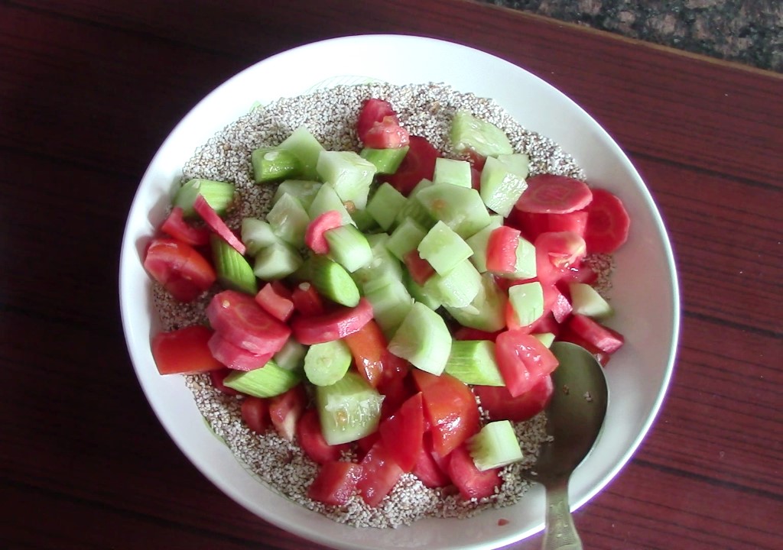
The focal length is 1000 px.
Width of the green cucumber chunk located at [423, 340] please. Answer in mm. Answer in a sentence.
That'd be about 23 millimeters.
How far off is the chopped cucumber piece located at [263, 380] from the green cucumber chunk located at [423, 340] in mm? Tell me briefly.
Approximately 64 millimeters.
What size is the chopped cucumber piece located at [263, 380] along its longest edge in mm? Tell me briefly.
Estimated 30 millimeters.
